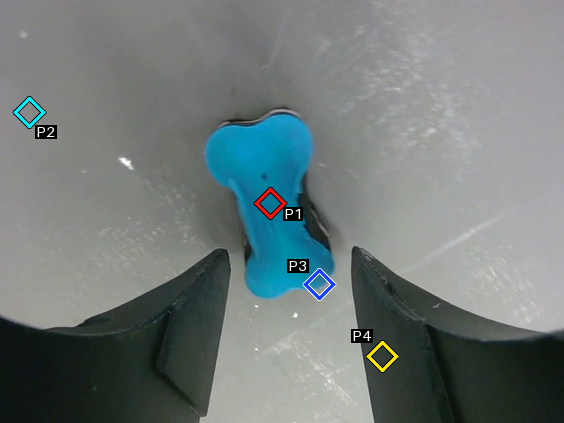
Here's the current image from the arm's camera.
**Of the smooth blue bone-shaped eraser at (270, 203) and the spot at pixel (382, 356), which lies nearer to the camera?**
the spot at pixel (382, 356)

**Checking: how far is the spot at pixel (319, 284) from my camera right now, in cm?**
roughly 14.4 cm

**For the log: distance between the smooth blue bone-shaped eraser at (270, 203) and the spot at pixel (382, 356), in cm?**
roughly 6.3 cm

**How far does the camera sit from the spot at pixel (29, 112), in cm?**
roughly 12.5 cm

